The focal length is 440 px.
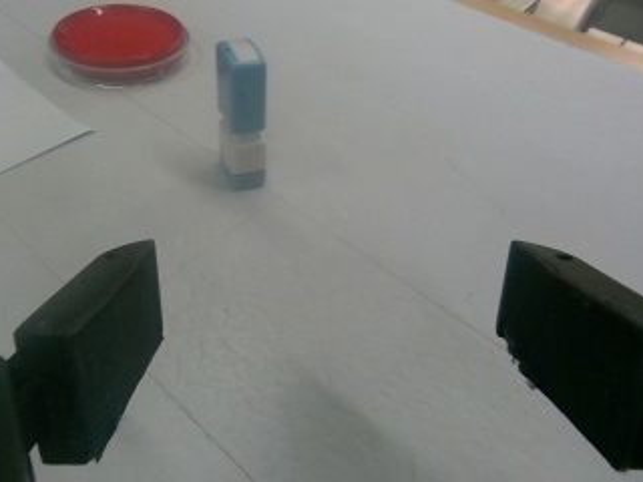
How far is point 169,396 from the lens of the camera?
13.5cm

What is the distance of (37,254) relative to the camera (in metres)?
0.161

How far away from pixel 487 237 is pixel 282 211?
0.306 ft

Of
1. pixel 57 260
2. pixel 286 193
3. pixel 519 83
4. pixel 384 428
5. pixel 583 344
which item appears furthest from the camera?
pixel 519 83

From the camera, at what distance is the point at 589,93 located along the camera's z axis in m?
0.306

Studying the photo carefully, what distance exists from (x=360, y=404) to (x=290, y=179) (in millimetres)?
109

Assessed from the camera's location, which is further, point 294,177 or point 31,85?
point 31,85

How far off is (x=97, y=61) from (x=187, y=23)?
3.75 inches

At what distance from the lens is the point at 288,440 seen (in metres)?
0.132

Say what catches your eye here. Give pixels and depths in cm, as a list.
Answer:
- stamp [240, 111]: 16.7 cm

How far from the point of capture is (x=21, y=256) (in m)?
0.159

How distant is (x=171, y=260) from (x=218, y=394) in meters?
0.058

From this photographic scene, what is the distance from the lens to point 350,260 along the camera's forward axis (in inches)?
7.16

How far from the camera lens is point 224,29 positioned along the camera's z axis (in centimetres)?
30.0

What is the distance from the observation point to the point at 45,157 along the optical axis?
7.68 inches

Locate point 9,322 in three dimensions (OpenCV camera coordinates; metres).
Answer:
(-0.108, 0.028, 0.142)

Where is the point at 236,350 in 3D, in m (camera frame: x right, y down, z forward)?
(-0.030, 0.038, 0.148)

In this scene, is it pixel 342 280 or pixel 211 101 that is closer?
pixel 342 280
